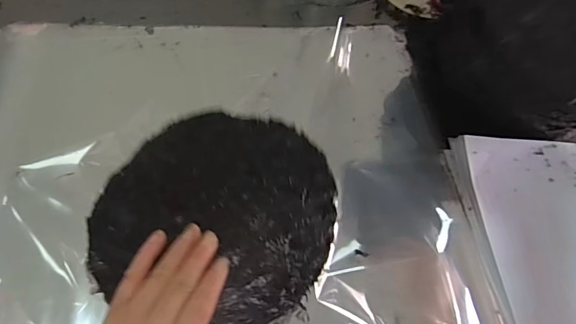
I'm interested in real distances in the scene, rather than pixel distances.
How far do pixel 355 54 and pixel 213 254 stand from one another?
0.406 m

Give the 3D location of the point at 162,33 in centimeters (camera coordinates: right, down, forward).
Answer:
(-17.1, -17.5, 57.0)

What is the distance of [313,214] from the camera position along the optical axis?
0.335m

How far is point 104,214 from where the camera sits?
0.357m

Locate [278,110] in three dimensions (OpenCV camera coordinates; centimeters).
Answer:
(-1.4, -6.2, 52.6)

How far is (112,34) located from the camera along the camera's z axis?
550 millimetres

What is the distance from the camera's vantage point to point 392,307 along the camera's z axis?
0.463 metres

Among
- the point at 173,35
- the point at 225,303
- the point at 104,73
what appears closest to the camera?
the point at 225,303

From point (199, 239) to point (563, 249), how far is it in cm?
43.2

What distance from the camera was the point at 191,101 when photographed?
0.532m

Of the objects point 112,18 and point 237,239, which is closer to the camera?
point 237,239

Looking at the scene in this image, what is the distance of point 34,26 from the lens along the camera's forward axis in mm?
528

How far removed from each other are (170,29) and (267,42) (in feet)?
0.439

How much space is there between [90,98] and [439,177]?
0.426 metres

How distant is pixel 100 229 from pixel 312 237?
6.82 inches

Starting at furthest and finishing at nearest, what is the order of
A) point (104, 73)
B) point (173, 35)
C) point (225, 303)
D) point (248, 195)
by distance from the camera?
point (173, 35) → point (104, 73) → point (248, 195) → point (225, 303)

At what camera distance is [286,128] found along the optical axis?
0.390 meters

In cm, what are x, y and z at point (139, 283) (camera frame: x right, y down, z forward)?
(-10.0, 8.2, 28.8)

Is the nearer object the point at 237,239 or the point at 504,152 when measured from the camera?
the point at 237,239

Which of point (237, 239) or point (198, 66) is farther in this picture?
point (198, 66)

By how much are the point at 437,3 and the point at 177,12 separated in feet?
1.287

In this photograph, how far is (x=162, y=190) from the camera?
35.1 cm

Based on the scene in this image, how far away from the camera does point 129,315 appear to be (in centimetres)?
27.3
